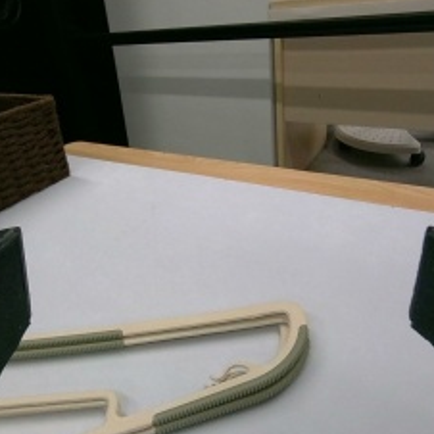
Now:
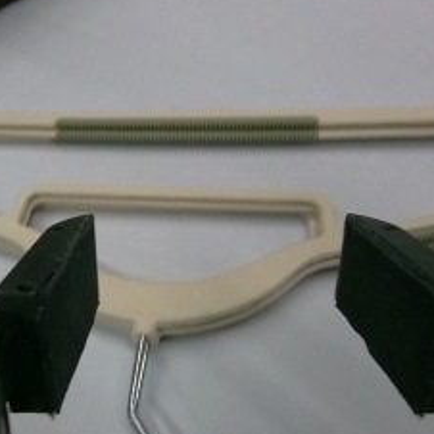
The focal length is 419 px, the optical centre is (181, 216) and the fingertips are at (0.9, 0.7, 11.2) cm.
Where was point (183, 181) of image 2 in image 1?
[21, 390]
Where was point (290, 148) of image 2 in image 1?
[107, 354]
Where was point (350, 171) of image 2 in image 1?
[142, 368]
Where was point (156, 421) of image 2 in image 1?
out of view
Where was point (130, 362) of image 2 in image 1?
out of view
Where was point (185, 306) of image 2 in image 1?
out of view
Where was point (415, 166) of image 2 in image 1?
[187, 358]
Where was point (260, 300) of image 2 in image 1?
out of view
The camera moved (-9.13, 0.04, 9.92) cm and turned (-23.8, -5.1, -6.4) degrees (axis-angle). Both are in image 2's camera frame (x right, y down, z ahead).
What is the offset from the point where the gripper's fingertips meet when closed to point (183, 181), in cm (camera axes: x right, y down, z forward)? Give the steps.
In image 1: (21, 390)
Lens distortion: small
Without the rotation = (21, 390) rotated by (23.8, 5.1, 6.4) degrees = (65, 190)
Disparity in x = 65 − 183 = -118 px
Pixels from centre = 65 − 181 = -116 px
Depth = (focal length × move right − pixels from centre × move ahead) / disparity = (419 × (-9.13) − (-116) × 9.92) / (-118) = (-3825.47 − (-1150.72)) / (-118) = -2674.75 / (-118) = 22.7 cm
Right of the camera = (x − centre x) × depth / focal length = (183 − 181) × 22.7 / 419 = 0.1 cm
Down from the camera = (y − centre y) × depth / focal length = (181 − 216) × 22.7 / 419 = -1.9 cm
Offset = (right, down, depth) − fingertips = (0.1, -1.9, 22.7) − (0.9, 0.7, 11.2) = (-0.8, -2.6, 11.5) cm
Between the fingers? no
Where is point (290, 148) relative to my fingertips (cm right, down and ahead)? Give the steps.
In image 1: (107, 354)
Lens distortion: small
Without the rotation = (107, 354) rotated by (23.8, 5.1, 6.4) degrees = (143, 168)
Disparity in x = 143 − 290 = -147 px
Pixels from centre = 143 − 181 = -38 px
Depth = (focal length × move right − pixels from centre × move ahead) / disparity = (419 × (-9.13) − (-38) × 9.92) / (-147) = (-3825.47 − (-376.96)) / (-147) = -3448.51 / (-147) = 23.5 cm
Right of the camera = (x − centre x) × depth / focal length = (290 − 181) × 23.5 / 419 = 6.1 cm
Down from the camera = (y − centre y) × depth / focal length = (148 − 216) × 23.5 / 419 = -3.8 cm
Offset = (right, down, depth) − fingertips = (6.1, -3.8, 23.5) − (0.9, 0.7, 11.2) = (5.2, -4.5, 12.3) cm
Between the fingers? no
